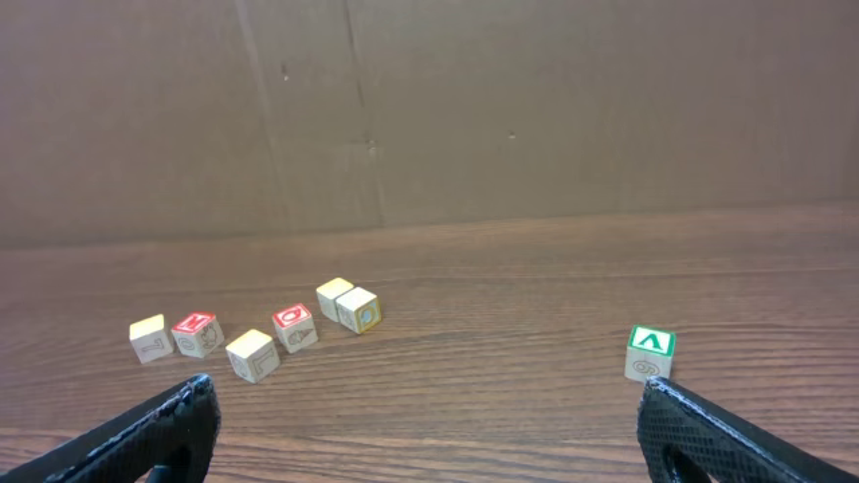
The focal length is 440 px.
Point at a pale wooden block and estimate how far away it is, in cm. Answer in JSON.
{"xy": [251, 350], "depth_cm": 37.2}
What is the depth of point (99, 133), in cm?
66.3
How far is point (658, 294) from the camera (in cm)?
42.3
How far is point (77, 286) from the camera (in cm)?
59.9
